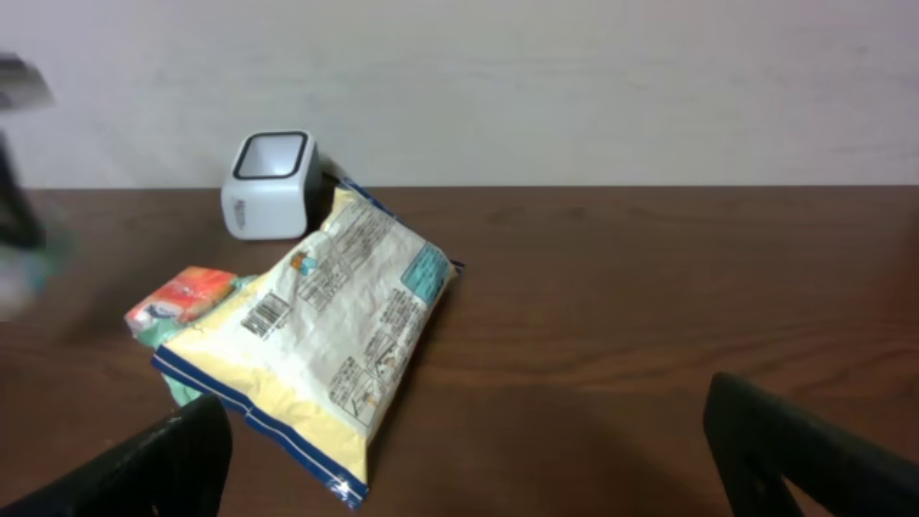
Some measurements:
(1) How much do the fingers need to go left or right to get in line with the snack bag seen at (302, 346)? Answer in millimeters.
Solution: Left by 86 mm
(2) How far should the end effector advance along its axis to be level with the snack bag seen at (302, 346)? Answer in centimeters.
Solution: 14.3 cm
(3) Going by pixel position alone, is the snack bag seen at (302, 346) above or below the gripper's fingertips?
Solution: Above
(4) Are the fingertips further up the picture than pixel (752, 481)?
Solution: Yes
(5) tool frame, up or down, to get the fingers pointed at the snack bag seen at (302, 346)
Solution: Down
